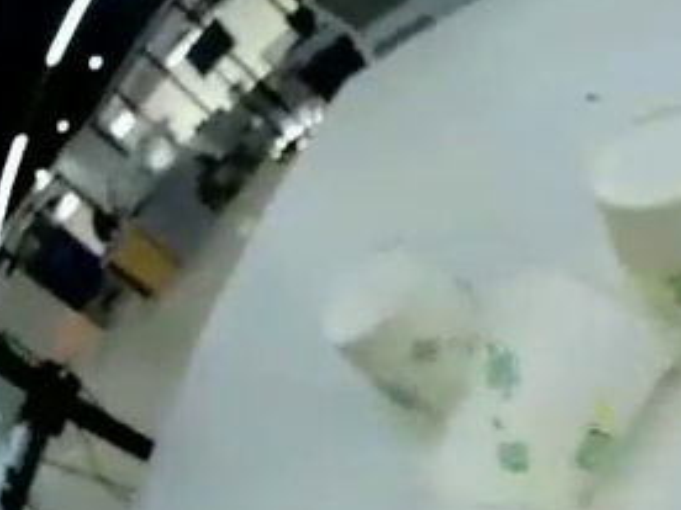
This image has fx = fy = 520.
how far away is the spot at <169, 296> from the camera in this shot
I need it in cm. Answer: About 470.4 cm from the camera.
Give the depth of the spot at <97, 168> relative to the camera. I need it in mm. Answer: Depth: 4897 mm.
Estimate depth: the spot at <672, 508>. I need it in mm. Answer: Its depth is about 133 mm.
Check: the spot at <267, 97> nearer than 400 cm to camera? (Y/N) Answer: N
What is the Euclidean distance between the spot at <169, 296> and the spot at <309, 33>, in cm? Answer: That's roughly 264.8 cm.
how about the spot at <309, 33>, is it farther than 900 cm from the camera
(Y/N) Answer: N
